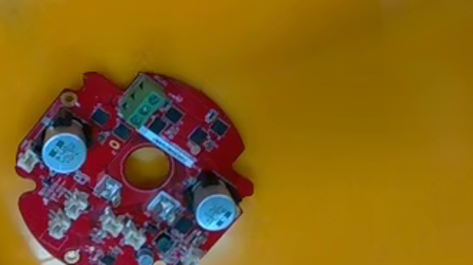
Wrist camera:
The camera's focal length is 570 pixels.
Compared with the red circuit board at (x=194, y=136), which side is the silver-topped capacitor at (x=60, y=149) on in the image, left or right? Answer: left
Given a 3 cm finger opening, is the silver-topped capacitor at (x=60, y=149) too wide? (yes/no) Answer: no
